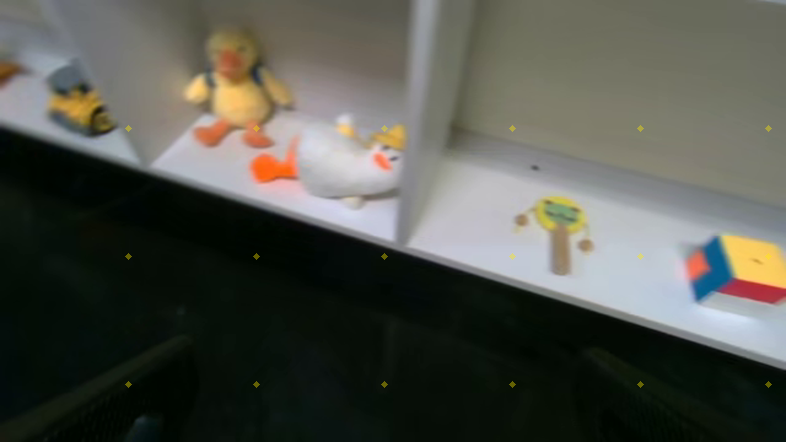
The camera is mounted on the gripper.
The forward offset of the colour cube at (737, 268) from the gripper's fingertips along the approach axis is 22 cm.
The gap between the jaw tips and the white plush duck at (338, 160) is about 31 cm.
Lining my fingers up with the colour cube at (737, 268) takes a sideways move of 29 cm to the right.
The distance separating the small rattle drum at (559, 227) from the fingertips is 37 cm.
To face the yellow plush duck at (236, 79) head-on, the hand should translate 18 cm to the left and 0 cm up.
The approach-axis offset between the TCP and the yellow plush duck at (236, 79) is 40 cm.
